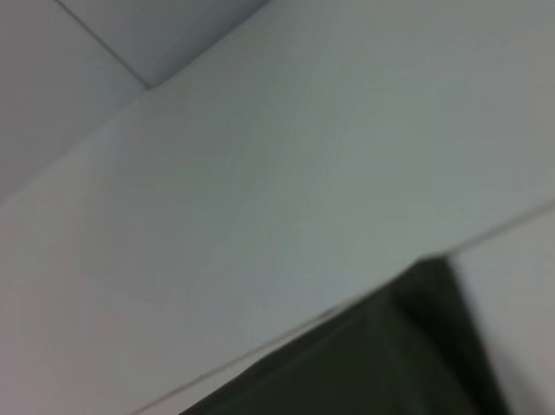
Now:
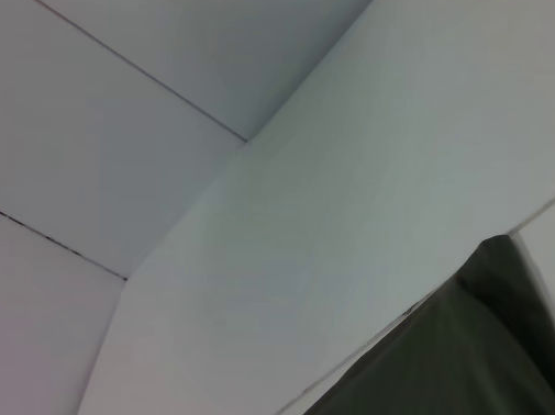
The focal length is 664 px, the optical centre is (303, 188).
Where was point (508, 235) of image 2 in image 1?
[445, 259]
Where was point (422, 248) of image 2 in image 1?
[348, 249]
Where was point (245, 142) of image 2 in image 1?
[149, 88]
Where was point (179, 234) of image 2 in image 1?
[60, 174]
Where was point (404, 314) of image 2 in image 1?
[322, 316]
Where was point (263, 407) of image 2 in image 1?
[147, 389]
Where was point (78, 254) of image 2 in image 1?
out of view
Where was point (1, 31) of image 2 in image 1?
out of view
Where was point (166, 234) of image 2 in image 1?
[44, 171]
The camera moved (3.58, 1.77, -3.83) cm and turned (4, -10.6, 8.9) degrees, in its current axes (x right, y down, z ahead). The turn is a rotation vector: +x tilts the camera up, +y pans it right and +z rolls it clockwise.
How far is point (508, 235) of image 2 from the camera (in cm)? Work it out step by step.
Same point in image 1: (445, 259)
Lens distortion: small
Without the rotation = (445, 259) rotated by (-4, 10.6, -8.9) degrees = (596, 278)
Shift in x = 596 - 508 = 88 px
Pixels from centre = 596 - 303 = 293 px
Depth = (focal length · move right - pixels from centre · move ahead) / shift = (664 · 3.58 - 293 · (-3.83)) / 88 = (2377.12 - (-1122.19)) / 88 = 3499.31 / 88 = 39.8 cm
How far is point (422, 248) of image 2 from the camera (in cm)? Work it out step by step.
Same point in image 1: (348, 249)
Lens distortion: small
Without the rotation = (348, 249) rotated by (-4, 10.6, -8.9) degrees = (488, 281)
Shift in x = 488 - 422 = 66 px
Pixels from centre = 488 - 303 = 185 px
Depth = (focal length · move right - pixels from centre · move ahead) / shift = (664 · 3.58 - 185 · (-3.83)) / 66 = (2377.12 - (-708.55)) / 66 = 3085.67 / 66 = 46.8 cm
